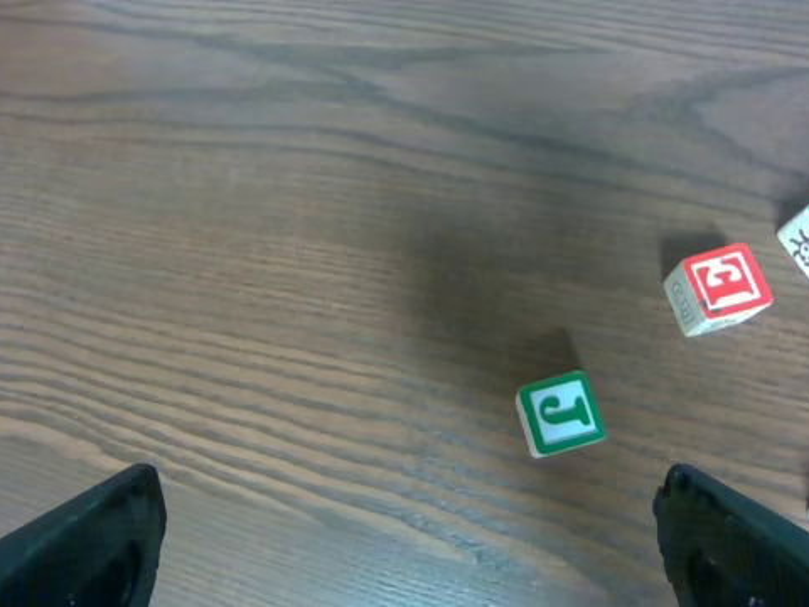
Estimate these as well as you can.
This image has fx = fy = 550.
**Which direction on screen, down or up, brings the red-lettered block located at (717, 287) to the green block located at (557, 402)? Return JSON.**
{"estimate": "down"}

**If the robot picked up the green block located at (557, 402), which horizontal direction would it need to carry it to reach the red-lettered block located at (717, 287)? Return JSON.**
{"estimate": "right"}

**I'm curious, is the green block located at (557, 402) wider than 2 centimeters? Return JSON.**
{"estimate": true}

